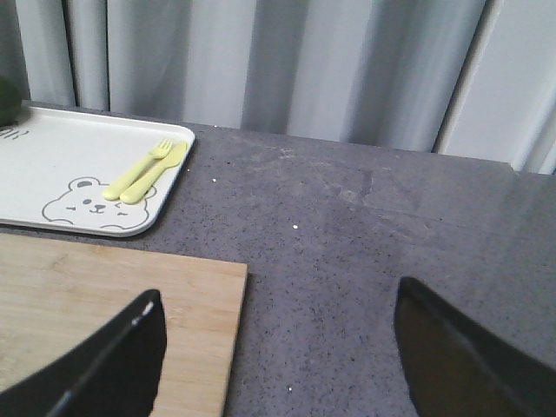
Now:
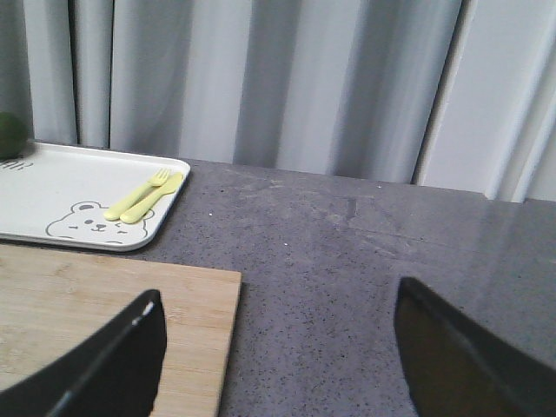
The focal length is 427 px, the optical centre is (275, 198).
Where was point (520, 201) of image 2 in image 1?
[549, 172]
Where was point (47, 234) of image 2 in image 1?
[43, 217]
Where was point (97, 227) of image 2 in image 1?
[96, 208]
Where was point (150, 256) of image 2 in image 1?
[152, 242]
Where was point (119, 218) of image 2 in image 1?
[119, 197]
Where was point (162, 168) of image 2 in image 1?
[164, 136]
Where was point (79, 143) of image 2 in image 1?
[77, 105]
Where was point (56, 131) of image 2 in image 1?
[52, 92]
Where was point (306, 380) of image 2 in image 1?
[313, 389]
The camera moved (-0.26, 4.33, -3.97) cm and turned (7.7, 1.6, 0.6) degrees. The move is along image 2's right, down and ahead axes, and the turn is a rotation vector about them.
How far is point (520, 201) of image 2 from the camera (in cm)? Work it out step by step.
In image 1: (549, 172)
Lens distortion: small
With the camera's turn undone = (549, 172) rotated by (-7.7, -1.6, -0.6) degrees = (533, 227)
Shift in y = 227 - 201 = 26 px
Pixels from centre = 227 - 198 = 29 px
Depth = (focal length × move down - pixels from centre × move ahead) / shift = (427 × 4.33 - 29 × (-3.97)) / 26 = (1848.91 - (-115.13)) / 26 = 1964.04 / 26 = 75.5 cm
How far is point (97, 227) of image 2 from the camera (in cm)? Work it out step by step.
In image 1: (96, 208)
Lens distortion: small
With the camera's turn undone = (96, 208) rotated by (-7.7, -1.6, -0.6) degrees = (80, 268)
Shift in y = 268 - 227 = 41 px
Pixels from centre = 268 - 198 = 70 px
Depth = (focal length × move down - pixels from centre × move ahead) / shift = (427 × 4.33 - 70 × (-3.97)) / 41 = (1848.91 - (-277.9)) / 41 = 2126.81 / 41 = 51.9 cm
